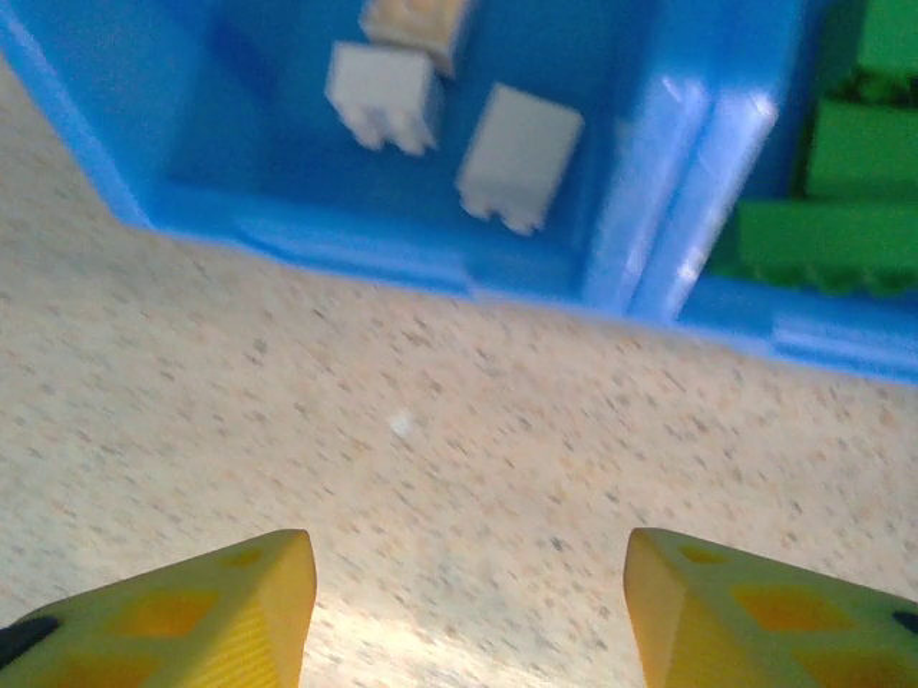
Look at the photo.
Input: To start with the leftmost of the two items in the image, which should the arm pick up, the green brick at (865, 146) or the white block at (521, 149)?
Output: the white block
Input: A curtain drawn sideways across the camera's view hides the white block at (521, 149) sooner than the green brick at (865, 146). Was it drawn from the right or left?
Output: left
